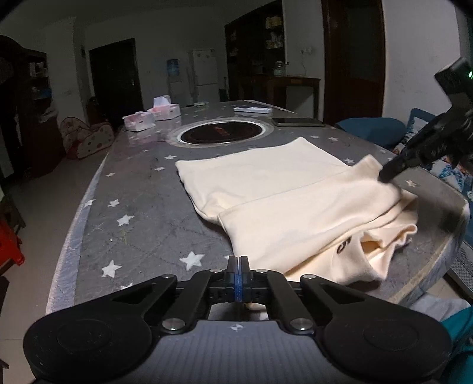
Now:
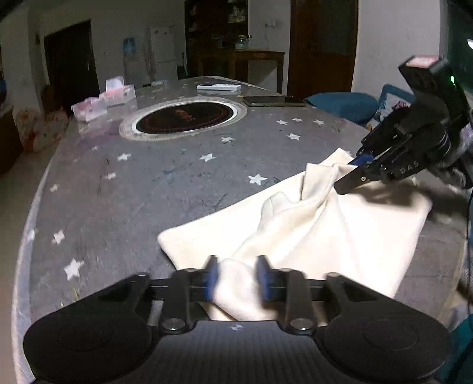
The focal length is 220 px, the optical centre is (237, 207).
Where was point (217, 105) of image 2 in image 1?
[250, 124]
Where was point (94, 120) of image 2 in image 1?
[143, 130]
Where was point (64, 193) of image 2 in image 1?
[118, 178]
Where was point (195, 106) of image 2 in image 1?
[231, 124]
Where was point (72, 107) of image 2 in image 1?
[124, 118]
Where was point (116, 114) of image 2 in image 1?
[162, 127]
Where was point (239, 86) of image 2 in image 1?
[270, 109]
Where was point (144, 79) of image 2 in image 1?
[187, 100]
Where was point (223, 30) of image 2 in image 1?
[262, 56]
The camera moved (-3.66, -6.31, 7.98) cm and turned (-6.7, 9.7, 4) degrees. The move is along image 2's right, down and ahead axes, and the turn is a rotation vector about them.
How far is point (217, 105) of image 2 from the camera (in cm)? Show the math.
Match in image 1: (250, 124)
Lens distortion: too large to triangulate
Depth by eye ≈ 54.8 cm
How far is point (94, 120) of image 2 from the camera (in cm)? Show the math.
Match in image 1: (143, 130)
Lens distortion: too large to triangulate
Depth by eye ≈ 54.3 cm
